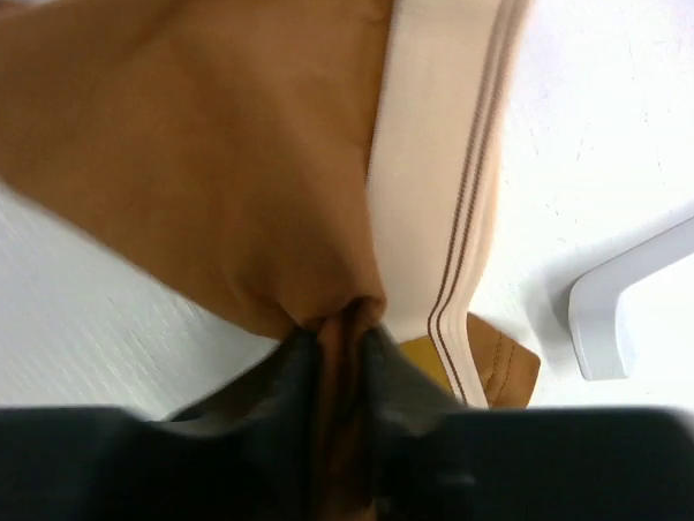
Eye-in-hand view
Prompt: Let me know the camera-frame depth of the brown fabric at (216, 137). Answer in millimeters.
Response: around 130 mm

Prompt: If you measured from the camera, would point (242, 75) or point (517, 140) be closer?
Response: point (242, 75)

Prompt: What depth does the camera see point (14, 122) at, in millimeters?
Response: around 122 mm

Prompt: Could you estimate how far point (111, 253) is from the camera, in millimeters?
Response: around 139 mm

